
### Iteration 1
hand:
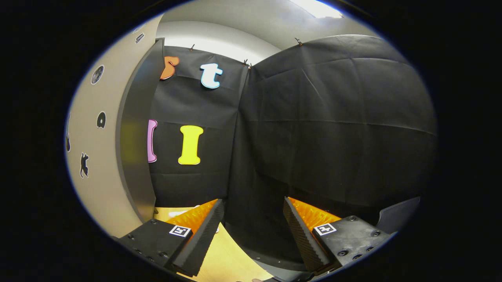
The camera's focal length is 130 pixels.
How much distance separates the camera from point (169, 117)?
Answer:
approximately 24.2 centimetres
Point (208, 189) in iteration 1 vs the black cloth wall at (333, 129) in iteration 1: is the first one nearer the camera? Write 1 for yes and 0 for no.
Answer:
0
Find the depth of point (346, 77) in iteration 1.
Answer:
approximately 13.8 centimetres

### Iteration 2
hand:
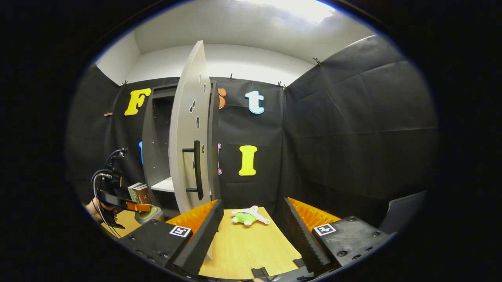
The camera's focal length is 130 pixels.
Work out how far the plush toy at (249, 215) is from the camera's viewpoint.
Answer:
approximately 25.6 centimetres
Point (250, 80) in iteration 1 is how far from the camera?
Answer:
approximately 33.6 centimetres
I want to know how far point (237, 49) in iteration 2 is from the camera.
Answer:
approximately 47.7 centimetres
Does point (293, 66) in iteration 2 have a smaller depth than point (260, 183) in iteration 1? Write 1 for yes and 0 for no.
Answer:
0
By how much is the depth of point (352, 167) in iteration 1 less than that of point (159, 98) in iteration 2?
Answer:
6.4 centimetres
